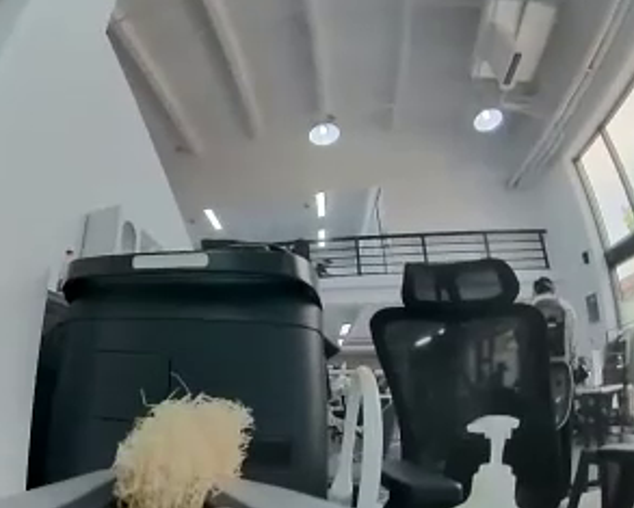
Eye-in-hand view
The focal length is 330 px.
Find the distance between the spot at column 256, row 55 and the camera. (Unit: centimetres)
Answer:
448.1 cm
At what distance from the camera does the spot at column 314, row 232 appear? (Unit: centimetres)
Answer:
629.8 cm
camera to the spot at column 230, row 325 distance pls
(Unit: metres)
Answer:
0.525 m
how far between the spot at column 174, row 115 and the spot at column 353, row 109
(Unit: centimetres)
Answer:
294.2 cm
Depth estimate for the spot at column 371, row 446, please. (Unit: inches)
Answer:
10.1 in
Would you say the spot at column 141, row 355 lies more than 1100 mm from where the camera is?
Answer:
no
